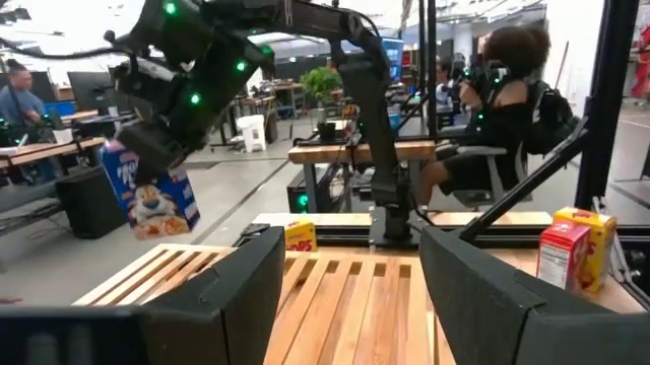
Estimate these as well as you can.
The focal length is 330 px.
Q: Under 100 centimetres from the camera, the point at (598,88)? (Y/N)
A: Y
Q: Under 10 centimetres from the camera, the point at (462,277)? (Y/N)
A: Y
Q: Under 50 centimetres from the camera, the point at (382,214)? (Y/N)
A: N
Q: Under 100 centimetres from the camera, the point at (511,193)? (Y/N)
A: Y
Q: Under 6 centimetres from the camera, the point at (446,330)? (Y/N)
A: N
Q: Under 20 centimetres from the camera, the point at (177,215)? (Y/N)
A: N
